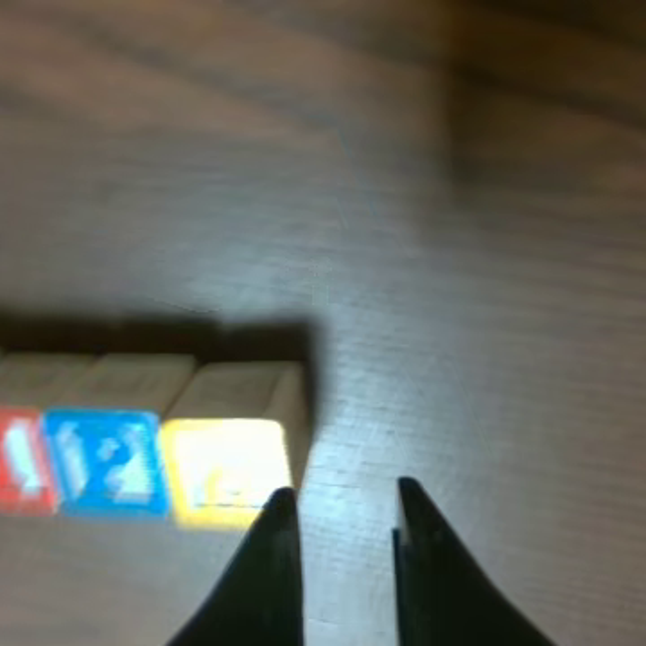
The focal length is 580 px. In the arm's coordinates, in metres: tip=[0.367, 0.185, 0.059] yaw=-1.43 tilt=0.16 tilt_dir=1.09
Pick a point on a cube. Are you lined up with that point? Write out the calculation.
Cube: at (235, 433)
Going straight down, the gripper lands at: (364, 367)
Offset right in the picture ~ -0.027 m
Offset up in the picture ~ -0.006 m
Picture right, in the arm's axes = (cos(yaw), sin(yaw)) = (cos(-1.43), sin(-1.43)) = (0.140, -0.990)
Picture up, in the arm's axes = (-sin(yaw), cos(yaw)) = (0.990, 0.140)
Move = offset right * picture right + offset up * picture up = -0.027 * (0.140, -0.990) + (-0.006) * (0.990, 0.140) = (-0.010, 0.026) m
Goal = tip + move = (0.367, 0.185) + (-0.010, 0.026) = (0.357, 0.211) m
Distance to move = sqrt((-0.010)**2 + 0.026**2) = 0.028 m
Lined up (within 0.02 m)? 0.028 >= 0.02, so no
